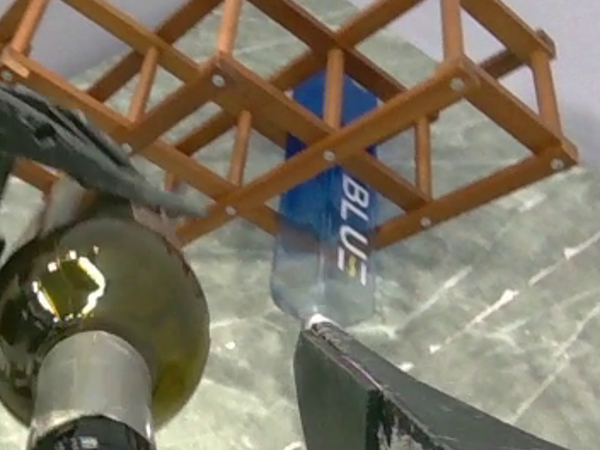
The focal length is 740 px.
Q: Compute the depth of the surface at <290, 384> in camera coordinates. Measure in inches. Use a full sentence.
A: The surface at <290, 384> appears at a camera distance of 24.1 in.
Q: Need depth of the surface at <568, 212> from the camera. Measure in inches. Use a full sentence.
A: Measured from the camera, the surface at <568, 212> is 28.5 in away.
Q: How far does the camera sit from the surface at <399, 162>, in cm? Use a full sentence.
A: From where the picture was taken, the surface at <399, 162> is about 75.8 cm away.
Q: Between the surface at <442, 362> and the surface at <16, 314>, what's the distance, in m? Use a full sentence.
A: A straight line from the surface at <442, 362> to the surface at <16, 314> would be 0.467 m long.
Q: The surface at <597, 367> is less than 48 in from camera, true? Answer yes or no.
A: yes
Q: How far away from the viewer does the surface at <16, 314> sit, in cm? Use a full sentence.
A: The depth of the surface at <16, 314> is 21.1 cm.
